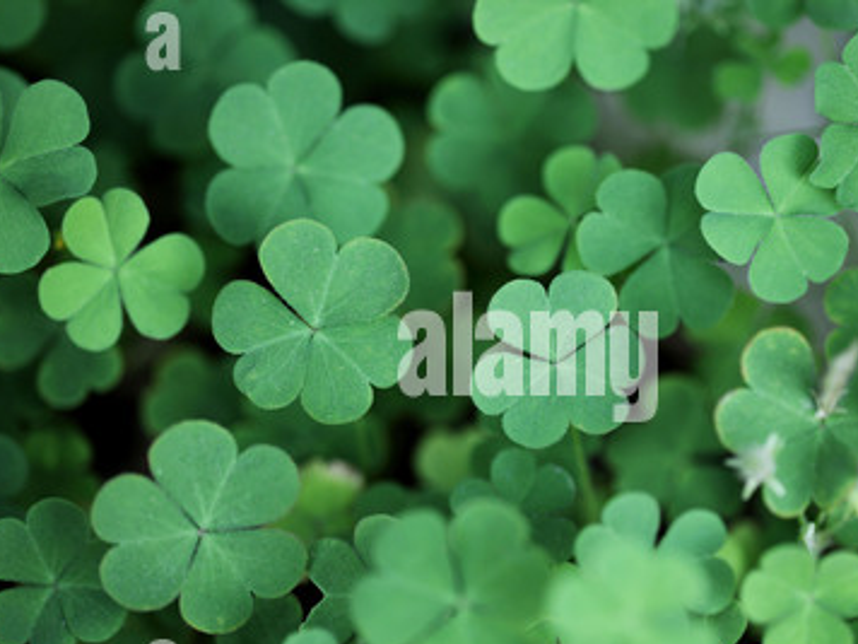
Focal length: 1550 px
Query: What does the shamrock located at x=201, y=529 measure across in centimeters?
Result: 2.5
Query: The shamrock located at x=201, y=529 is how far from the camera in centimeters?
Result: 18.6
